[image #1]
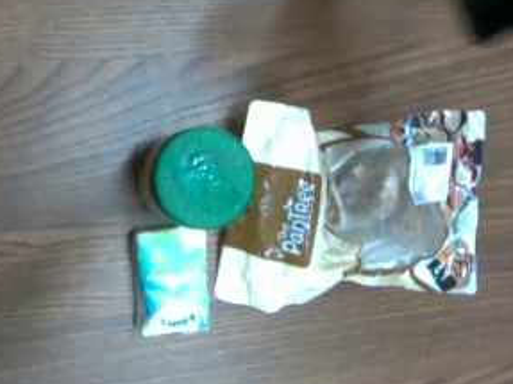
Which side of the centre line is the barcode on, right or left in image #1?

right

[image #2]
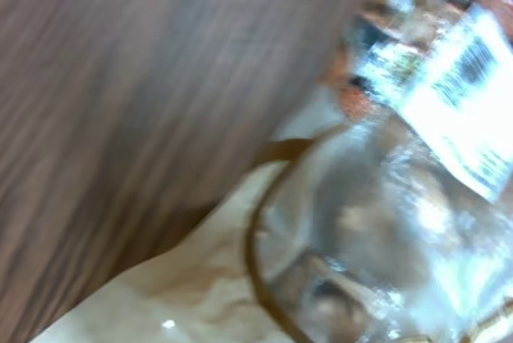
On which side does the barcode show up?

right

